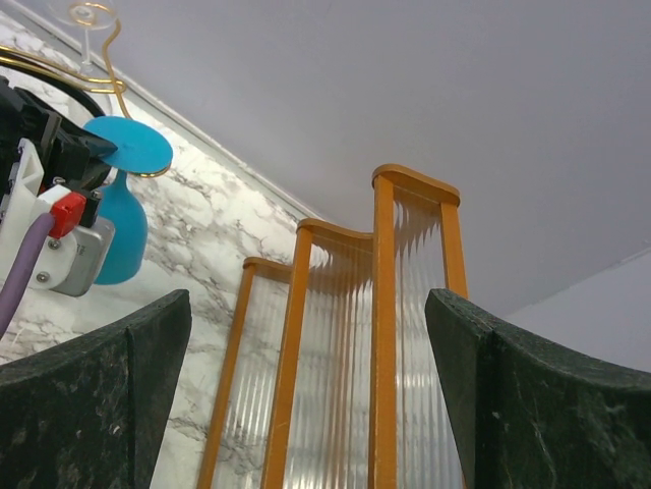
Check whether the distance from the camera to pixel x=358, y=98 is below 300 mm. Write 1 for yes and 0 for no.
0
Tell me if pixel x=242, y=288 is nearer to the camera than 900 mm. Write 1 for yes and 0 for no.
1
Would you say pixel x=494, y=129 is behind pixel x=363, y=345, depth-wise, from the camera's view? Write 1 for yes and 0 for no.
0
